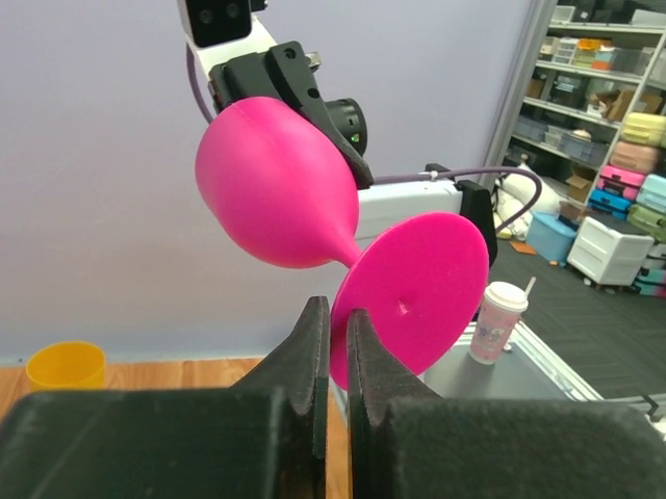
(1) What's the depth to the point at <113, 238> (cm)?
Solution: 75.7 centimetres
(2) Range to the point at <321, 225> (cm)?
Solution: 19.9 centimetres
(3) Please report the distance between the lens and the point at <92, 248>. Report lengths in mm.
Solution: 754 millimetres
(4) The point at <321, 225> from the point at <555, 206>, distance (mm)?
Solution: 4406 millimetres
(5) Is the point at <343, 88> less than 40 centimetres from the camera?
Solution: no
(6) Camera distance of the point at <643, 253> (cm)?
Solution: 342.3 centimetres
